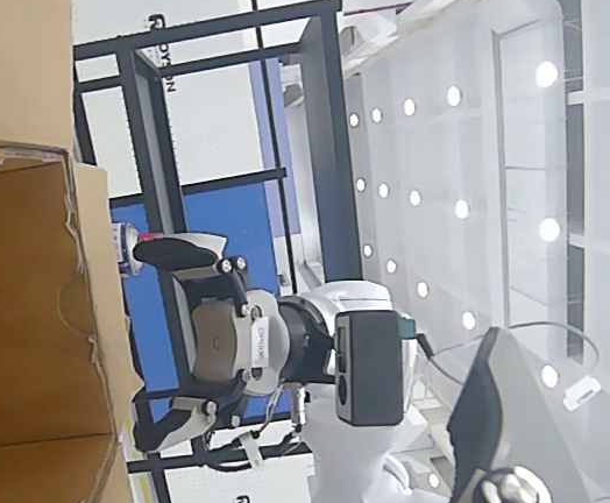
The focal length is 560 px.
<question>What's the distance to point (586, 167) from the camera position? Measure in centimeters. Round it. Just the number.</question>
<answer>525</answer>
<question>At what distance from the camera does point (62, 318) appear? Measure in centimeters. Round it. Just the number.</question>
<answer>42</answer>
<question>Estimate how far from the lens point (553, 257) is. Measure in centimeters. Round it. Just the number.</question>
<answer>568</answer>
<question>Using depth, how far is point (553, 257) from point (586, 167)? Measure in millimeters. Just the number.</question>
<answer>898</answer>
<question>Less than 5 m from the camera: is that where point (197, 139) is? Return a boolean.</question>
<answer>True</answer>
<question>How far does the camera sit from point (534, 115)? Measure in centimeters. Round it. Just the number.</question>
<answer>560</answer>
